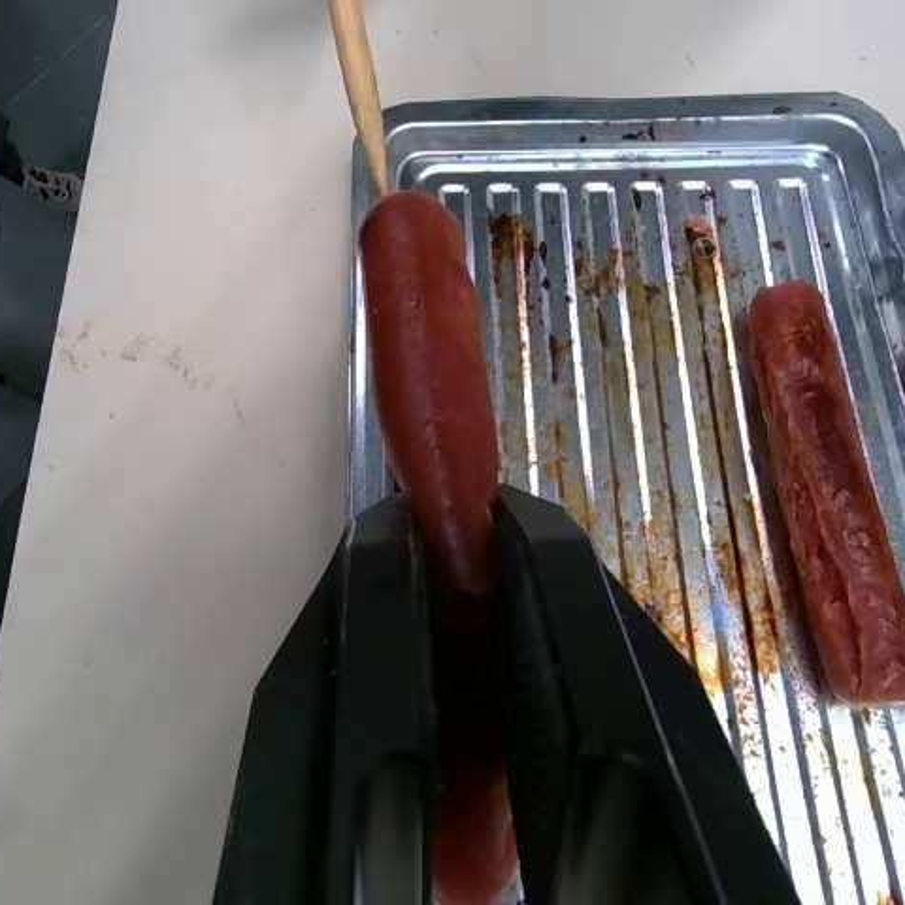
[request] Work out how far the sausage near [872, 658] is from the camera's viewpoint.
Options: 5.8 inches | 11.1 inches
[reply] 5.8 inches
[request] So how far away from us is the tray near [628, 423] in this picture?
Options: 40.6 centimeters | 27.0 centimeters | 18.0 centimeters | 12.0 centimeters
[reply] 18.0 centimeters
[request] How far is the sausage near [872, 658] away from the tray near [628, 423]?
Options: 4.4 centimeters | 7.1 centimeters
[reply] 7.1 centimeters
